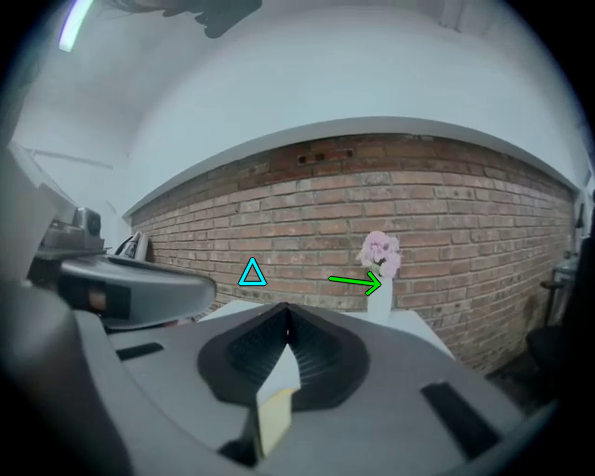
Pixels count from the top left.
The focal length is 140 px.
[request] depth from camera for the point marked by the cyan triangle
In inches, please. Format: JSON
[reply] {"result_in": 24.2}
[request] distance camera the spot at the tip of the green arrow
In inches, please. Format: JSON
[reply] {"result_in": 14.8}
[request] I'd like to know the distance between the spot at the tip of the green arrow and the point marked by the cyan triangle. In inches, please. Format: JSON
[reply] {"result_in": 19.9}
